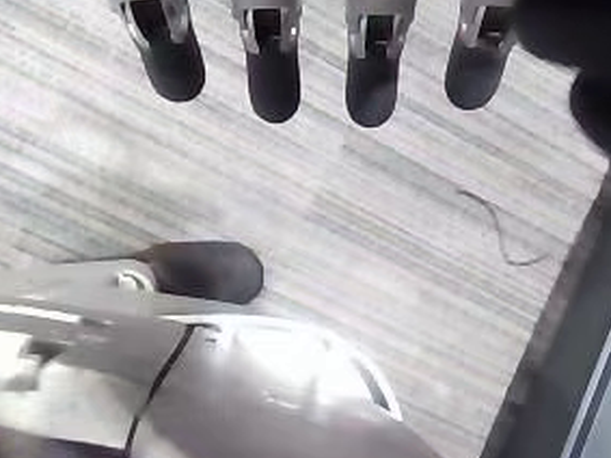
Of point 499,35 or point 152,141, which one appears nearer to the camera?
point 499,35

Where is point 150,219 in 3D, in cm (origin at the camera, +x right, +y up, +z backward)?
(-13.3, 0.8, -57.9)

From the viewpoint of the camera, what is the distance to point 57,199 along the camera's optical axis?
1.861 ft

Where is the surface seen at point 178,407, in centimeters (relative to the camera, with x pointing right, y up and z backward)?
(-2.1, -3.0, -11.1)

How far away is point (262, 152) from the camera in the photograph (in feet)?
1.95

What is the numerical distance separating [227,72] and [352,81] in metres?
0.42

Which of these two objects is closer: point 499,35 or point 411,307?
point 499,35

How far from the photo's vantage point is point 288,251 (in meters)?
0.60

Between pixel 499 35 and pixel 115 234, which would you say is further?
pixel 115 234

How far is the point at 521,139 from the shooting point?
2.044 ft

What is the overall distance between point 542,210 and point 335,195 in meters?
0.20

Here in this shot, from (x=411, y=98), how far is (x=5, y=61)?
1.138ft

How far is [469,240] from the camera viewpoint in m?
0.62

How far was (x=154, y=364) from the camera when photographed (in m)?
0.13

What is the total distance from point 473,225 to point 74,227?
1.179 ft

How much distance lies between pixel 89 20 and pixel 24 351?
0.50 metres

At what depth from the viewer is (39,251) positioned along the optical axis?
565 mm

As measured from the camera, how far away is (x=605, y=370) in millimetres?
494

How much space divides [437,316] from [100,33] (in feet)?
1.27

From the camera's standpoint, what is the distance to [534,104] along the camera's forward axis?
624mm

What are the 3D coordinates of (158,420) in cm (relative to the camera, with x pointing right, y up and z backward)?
(-2.4, -3.1, -10.6)
